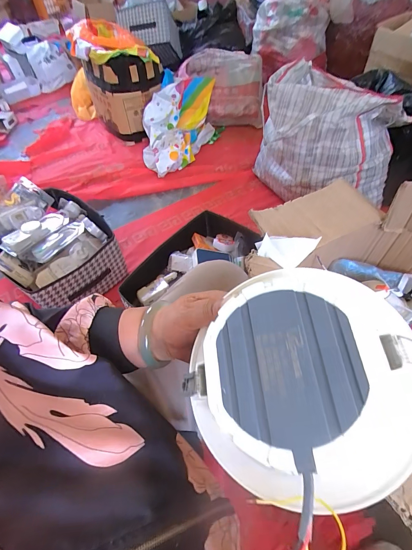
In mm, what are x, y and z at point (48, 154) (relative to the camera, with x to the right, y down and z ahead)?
(-912, -699, 1718)

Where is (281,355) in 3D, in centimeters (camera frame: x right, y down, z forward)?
(4.7, 5.0, 18.4)

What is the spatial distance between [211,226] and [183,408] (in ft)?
2.168

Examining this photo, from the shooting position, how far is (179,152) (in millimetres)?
1364

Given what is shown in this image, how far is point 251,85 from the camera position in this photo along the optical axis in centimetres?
148.1

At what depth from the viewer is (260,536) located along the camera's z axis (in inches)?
16.16

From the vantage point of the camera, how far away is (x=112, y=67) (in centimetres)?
144.4

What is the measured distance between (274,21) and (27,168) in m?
1.533

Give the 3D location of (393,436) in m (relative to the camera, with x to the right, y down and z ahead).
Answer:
(0.121, 0.104, 0.192)

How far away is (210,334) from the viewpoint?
8.23 inches

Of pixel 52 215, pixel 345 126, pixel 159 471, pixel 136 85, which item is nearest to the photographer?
pixel 159 471

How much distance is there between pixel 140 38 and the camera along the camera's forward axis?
201.6cm

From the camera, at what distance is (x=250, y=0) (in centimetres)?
183.1

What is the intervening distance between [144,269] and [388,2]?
1963 millimetres

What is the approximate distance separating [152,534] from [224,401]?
0.117m

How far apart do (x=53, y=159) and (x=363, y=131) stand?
1550 mm

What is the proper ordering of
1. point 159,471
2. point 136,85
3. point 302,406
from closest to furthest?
point 302,406 → point 159,471 → point 136,85

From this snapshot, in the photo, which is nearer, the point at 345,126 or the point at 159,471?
the point at 159,471

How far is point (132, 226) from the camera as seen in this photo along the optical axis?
124.6 cm

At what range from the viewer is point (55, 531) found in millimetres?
166

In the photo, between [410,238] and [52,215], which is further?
[52,215]

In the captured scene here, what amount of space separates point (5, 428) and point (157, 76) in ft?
6.005

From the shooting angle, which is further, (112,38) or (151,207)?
(112,38)
